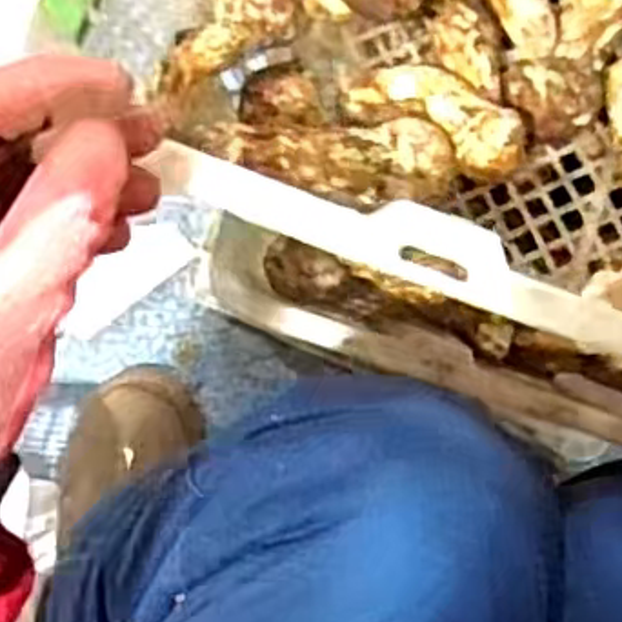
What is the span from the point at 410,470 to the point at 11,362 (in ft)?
0.476

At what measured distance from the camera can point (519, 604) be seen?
1.196 ft

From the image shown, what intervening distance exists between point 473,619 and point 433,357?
16.7 centimetres

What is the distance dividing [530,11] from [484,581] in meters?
0.248

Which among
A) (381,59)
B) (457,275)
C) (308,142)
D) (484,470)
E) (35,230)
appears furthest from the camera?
(381,59)

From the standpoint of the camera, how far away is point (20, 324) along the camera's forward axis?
27.6 cm

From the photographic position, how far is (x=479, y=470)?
370mm

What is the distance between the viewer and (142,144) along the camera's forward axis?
12.43 inches

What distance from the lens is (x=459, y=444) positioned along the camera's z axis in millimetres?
372

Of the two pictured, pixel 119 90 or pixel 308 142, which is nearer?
pixel 119 90

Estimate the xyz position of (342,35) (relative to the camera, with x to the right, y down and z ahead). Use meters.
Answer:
(0.015, -0.130, 0.511)

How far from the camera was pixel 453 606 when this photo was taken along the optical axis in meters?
0.354

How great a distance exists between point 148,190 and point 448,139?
0.549 ft

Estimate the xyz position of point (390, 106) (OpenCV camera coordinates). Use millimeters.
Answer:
(35, -90, 474)

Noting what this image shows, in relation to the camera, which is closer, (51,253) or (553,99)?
(51,253)

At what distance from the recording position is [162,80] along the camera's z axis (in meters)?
0.480

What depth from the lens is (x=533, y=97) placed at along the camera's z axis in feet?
1.569

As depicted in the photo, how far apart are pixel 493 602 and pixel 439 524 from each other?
0.032 metres

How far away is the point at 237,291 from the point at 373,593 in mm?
190

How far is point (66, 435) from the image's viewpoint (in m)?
0.822

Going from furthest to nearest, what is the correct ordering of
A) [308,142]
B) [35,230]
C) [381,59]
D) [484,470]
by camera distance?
[381,59] > [308,142] > [484,470] > [35,230]

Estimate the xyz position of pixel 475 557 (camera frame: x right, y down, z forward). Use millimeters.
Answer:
(55, 83, 359)

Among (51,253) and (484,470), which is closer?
(51,253)
